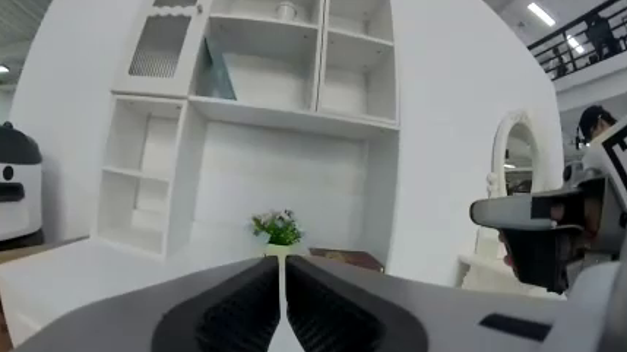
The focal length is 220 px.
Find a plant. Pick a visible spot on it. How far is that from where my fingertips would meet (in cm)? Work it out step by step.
Where the fingertips would meet: pixel (298, 250), depth ≈ 11.0 cm
Plant: pixel (281, 228), depth ≈ 65.1 cm
Ahead = object depth - fingertip depth = 65.1 - 11.0 = 54.1 cm
Right of the fingertips ≈ -1.3 cm
Down from the fingertips ≈ 19.1 cm
Distance = sqrt(ahead^2 + right^2 + down^2) = sqrt(54.1^2 + (-1.3)^2 + 19.1^2) = 57.4 cm
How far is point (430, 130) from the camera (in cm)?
94.4
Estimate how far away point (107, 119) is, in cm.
61.7
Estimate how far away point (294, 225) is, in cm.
64.2
